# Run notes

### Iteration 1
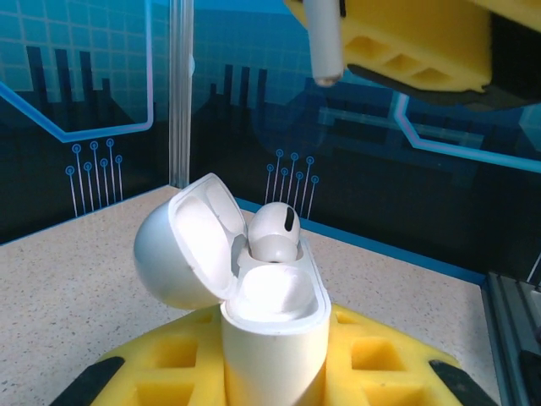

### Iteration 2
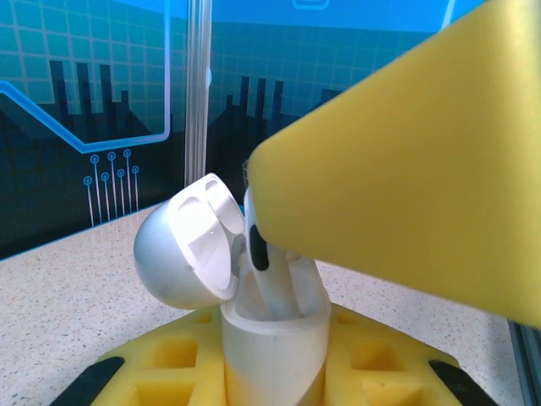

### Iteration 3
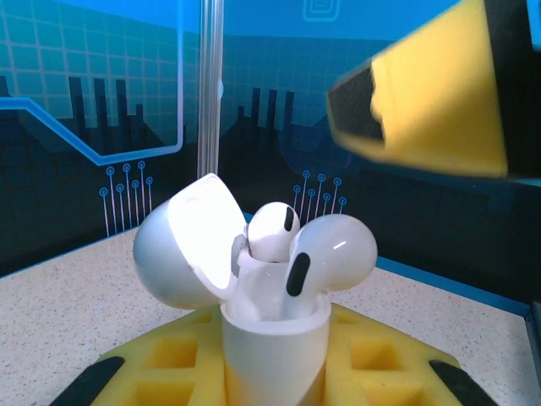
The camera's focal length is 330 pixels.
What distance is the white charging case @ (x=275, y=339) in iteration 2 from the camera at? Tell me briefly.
Depth: 53 millimetres.

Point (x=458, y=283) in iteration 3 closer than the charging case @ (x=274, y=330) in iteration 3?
no

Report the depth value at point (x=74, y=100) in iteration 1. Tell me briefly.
Looks like 587 millimetres.

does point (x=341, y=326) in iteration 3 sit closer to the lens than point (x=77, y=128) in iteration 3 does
yes

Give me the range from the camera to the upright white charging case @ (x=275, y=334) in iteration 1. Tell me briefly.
The upright white charging case @ (x=275, y=334) in iteration 1 sits about 53 millimetres away.

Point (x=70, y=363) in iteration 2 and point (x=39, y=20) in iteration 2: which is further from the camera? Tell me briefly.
Point (x=39, y=20) in iteration 2 is further away.

